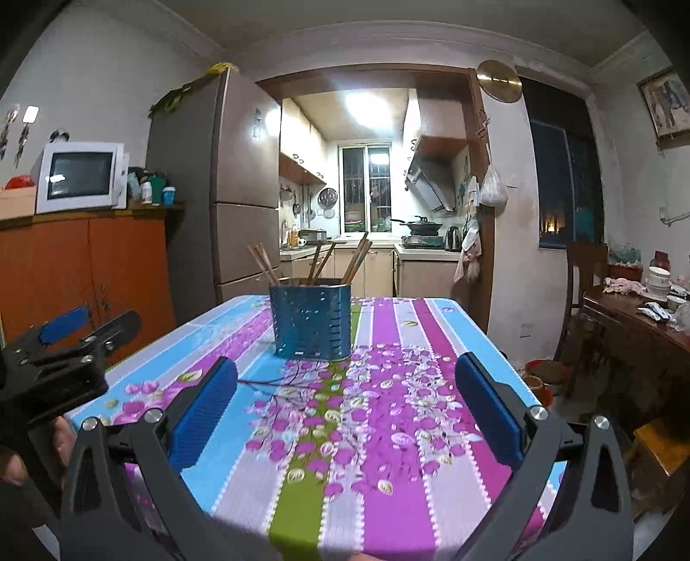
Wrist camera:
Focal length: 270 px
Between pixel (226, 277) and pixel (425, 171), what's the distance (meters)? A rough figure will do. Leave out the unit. 2.03
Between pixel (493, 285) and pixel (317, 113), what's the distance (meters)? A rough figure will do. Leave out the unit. 2.55
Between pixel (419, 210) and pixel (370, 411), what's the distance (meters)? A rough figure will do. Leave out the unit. 3.48
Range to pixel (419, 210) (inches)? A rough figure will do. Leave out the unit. 135
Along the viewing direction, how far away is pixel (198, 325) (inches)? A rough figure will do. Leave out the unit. 25
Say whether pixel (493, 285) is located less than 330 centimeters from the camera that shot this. Yes.
